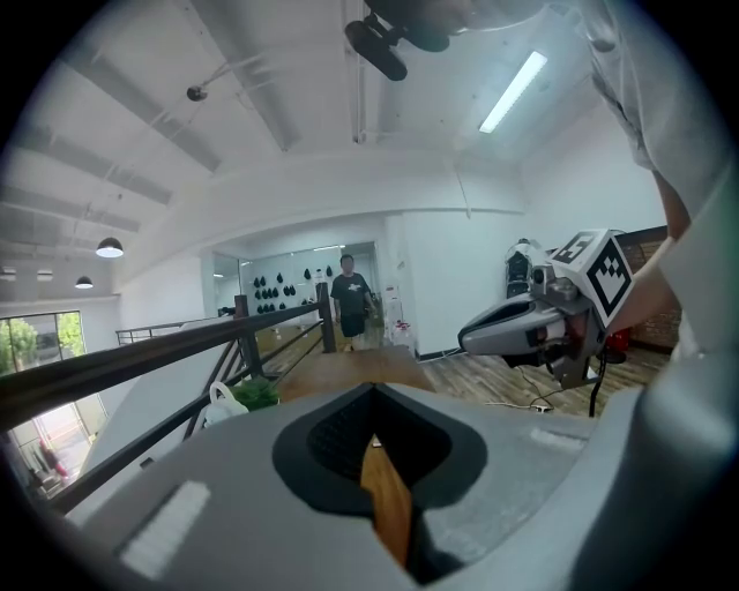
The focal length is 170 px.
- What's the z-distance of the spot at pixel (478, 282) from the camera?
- 230 cm
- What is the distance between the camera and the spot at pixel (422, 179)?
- 222 cm
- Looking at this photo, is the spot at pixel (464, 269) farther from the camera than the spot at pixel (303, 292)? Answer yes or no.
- no
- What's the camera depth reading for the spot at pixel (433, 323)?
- 231 cm
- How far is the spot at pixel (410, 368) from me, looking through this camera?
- 68 cm
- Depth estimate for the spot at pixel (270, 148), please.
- 205 cm
